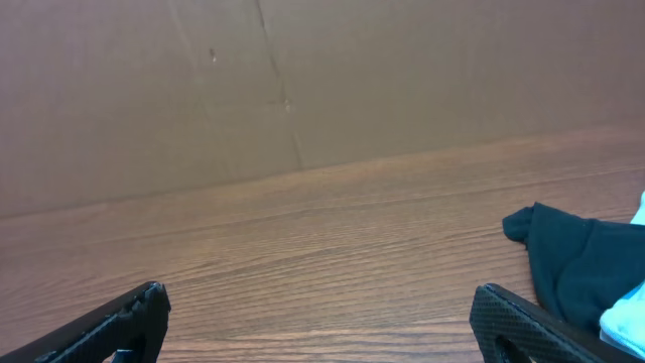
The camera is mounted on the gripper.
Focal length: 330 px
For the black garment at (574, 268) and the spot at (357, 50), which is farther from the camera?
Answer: the spot at (357, 50)
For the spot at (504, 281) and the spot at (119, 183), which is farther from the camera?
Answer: the spot at (119, 183)
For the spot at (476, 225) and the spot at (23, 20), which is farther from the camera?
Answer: the spot at (23, 20)
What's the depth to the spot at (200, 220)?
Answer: approximately 55.2 centimetres
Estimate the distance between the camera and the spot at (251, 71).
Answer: approximately 57.0 centimetres
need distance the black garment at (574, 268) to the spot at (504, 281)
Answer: approximately 6.0 centimetres
